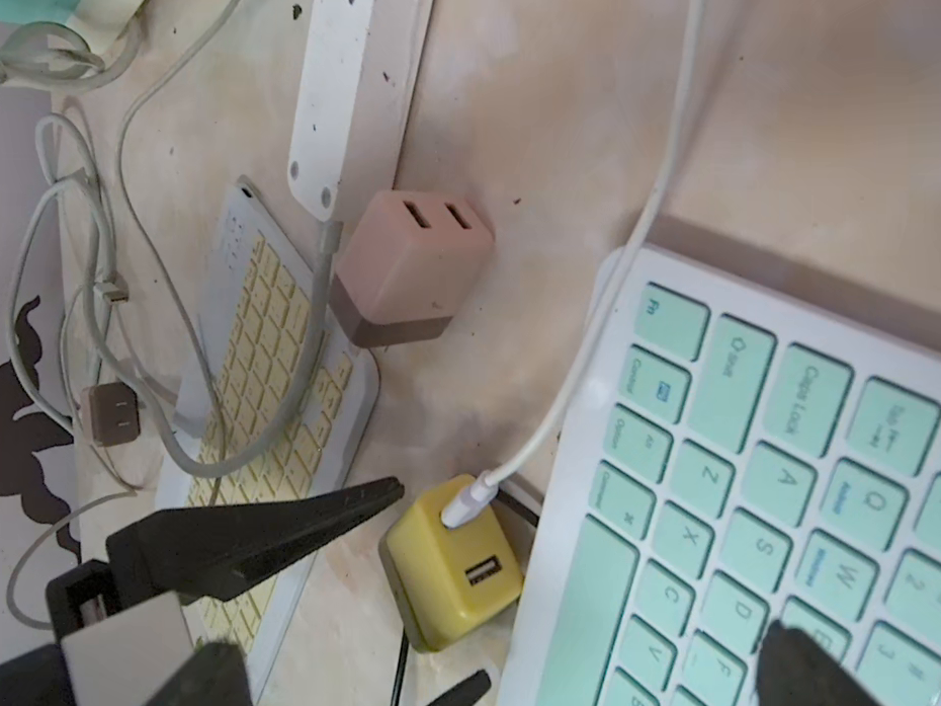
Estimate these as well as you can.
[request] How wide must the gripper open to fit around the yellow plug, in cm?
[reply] roughly 4.4 cm
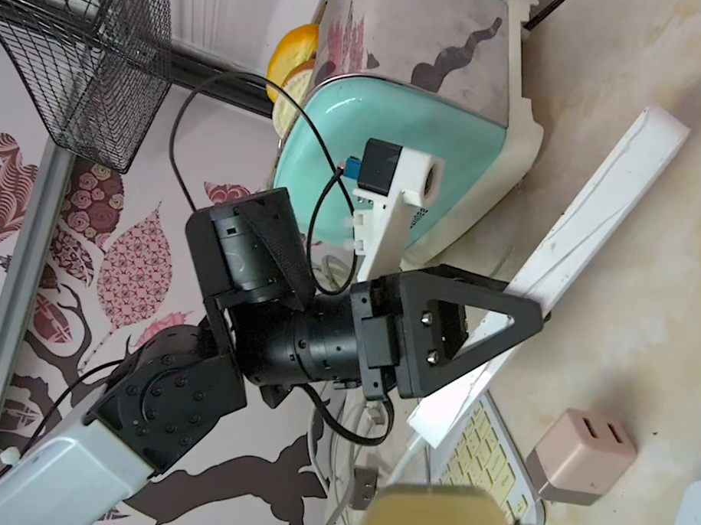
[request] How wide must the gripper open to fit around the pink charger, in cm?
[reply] roughly 5.7 cm
